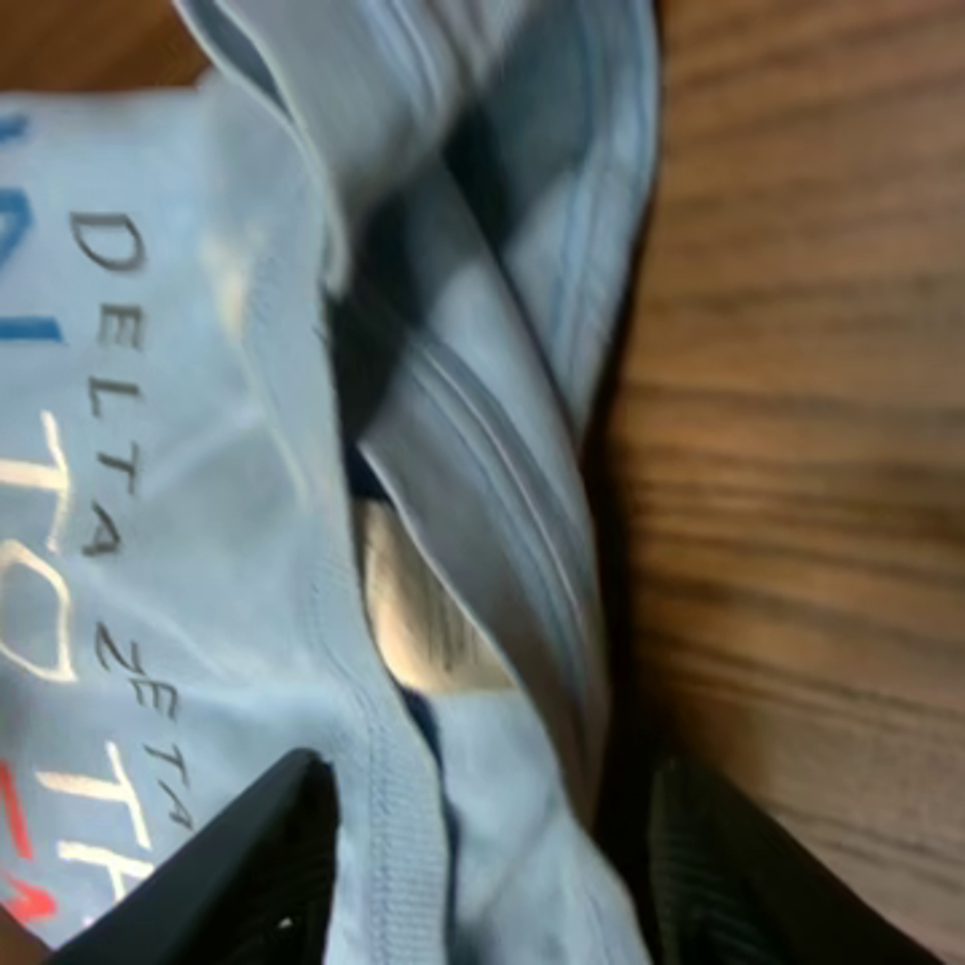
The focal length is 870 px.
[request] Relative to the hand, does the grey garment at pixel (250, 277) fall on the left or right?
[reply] left
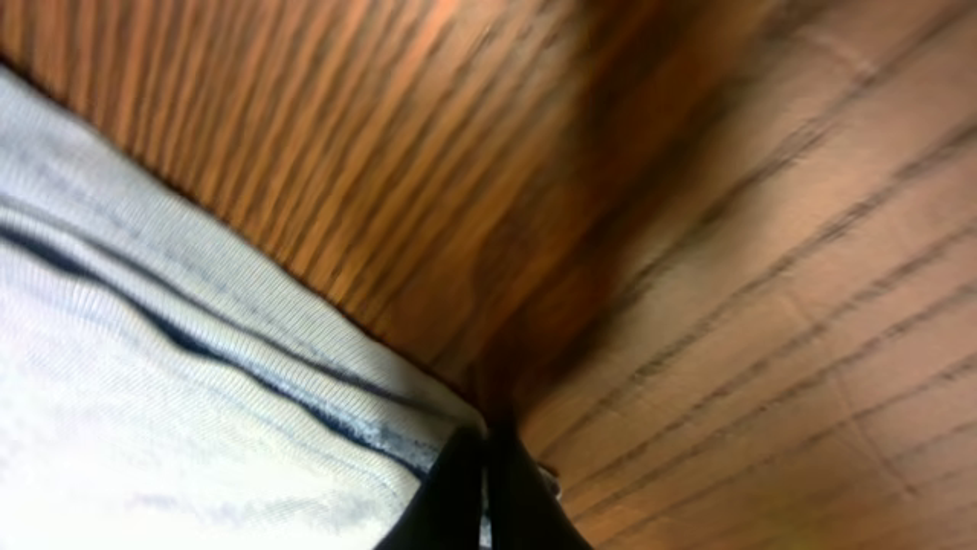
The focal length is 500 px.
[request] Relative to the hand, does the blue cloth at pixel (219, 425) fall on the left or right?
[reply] left
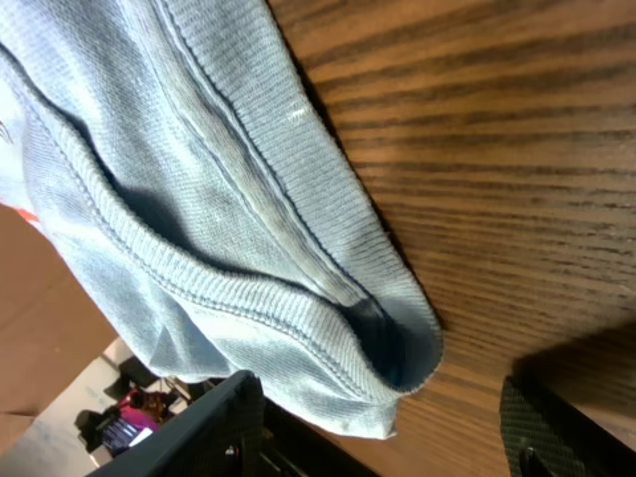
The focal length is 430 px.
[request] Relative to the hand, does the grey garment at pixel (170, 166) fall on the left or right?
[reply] left
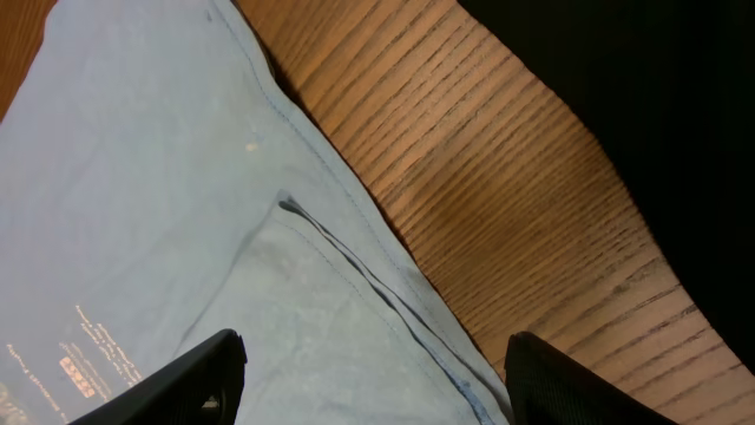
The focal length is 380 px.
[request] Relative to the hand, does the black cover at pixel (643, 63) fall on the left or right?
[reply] right
